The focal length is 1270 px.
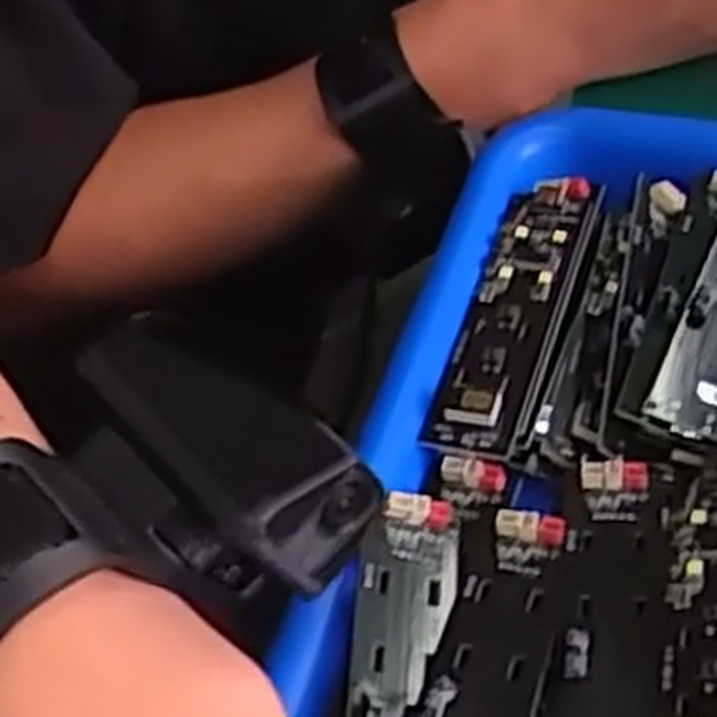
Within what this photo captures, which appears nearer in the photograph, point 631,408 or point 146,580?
point 146,580

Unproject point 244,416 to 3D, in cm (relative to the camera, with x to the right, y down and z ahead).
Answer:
(-2.3, 1.2, 25.8)

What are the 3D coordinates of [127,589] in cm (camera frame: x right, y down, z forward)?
(-4.2, 4.2, 23.3)

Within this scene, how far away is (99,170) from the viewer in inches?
19.38

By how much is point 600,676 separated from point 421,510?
56 millimetres

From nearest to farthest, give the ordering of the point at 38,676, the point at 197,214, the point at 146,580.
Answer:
the point at 38,676 → the point at 146,580 → the point at 197,214

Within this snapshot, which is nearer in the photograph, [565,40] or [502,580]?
[502,580]

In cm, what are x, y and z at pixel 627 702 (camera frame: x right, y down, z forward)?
(5.5, 7.0, 25.9)

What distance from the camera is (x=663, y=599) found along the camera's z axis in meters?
0.28

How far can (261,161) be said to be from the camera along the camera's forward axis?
18.94 inches

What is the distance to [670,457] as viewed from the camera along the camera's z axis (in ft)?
1.02

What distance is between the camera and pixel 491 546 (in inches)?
11.71

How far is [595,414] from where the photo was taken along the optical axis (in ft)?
1.05

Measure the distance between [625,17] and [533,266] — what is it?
0.474 ft

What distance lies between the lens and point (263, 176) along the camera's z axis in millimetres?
481

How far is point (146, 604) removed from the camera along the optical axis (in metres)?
0.23

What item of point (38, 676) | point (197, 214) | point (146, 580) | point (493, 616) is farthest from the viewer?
point (197, 214)

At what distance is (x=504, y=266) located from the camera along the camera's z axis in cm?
34.9

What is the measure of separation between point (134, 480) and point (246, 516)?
0.089 ft

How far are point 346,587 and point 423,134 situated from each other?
0.720 feet

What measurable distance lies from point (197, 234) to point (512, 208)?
0.16 m

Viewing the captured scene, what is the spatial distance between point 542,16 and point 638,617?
246 millimetres

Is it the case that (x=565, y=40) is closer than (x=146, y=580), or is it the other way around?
(x=146, y=580)
